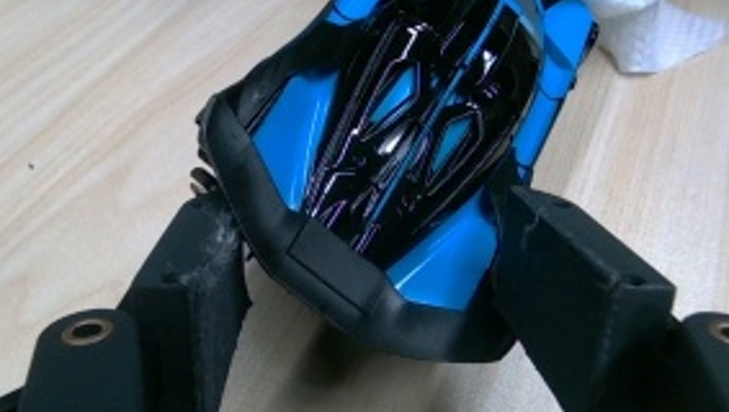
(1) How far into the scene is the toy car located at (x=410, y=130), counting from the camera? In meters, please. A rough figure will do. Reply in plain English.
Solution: The toy car located at (x=410, y=130) has a depth from the camera of 0.10 meters.
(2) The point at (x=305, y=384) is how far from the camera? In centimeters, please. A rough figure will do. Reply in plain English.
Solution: The estimated depth of the point at (x=305, y=384) from the camera is 12 centimeters.
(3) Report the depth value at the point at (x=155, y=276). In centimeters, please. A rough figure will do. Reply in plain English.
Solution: The range from the camera to the point at (x=155, y=276) is 7 centimeters.
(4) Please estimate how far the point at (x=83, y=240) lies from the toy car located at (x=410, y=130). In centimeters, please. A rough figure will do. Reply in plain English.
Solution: The distance separating the point at (x=83, y=240) and the toy car located at (x=410, y=130) is roughly 9 centimeters.
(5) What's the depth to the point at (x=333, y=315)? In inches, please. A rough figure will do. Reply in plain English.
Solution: Relative to the camera, the point at (x=333, y=315) sits at a depth of 3 inches.
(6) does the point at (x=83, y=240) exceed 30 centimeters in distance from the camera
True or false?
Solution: false
